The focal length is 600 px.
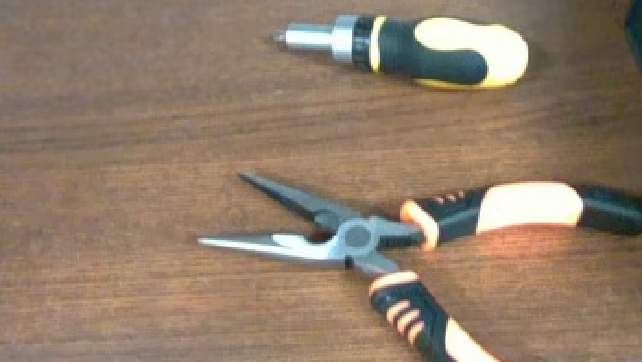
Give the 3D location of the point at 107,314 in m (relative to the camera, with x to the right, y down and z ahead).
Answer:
(-0.078, 0.049, 0.225)

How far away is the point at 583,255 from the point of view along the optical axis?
21.7 centimetres

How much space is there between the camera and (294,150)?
0.26 metres

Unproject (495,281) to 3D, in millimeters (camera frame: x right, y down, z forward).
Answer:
(64, 37, 215)

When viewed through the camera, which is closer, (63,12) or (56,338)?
(56,338)

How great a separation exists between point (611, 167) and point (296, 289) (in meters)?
0.14

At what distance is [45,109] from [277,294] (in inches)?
5.94

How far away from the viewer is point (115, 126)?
28.1cm

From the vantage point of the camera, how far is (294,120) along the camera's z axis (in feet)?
0.89

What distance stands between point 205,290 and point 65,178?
8.7 centimetres

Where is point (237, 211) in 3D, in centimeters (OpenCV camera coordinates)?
(-3.3, 1.3, 24.6)

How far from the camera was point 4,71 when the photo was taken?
0.31m

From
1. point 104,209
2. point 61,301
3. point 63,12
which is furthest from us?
point 63,12

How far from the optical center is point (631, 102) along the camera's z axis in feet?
0.84

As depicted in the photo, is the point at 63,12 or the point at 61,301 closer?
the point at 61,301

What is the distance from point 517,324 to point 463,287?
0.02 m

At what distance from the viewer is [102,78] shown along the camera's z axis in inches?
11.83

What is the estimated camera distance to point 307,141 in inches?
10.39

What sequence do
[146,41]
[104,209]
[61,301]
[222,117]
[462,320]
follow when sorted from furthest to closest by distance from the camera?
[146,41] > [222,117] > [104,209] > [61,301] > [462,320]

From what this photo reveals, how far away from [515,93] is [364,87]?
2.72 inches

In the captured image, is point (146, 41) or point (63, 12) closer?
point (146, 41)

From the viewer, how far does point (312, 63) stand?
29.2 centimetres

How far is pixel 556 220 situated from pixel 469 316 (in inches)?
1.93
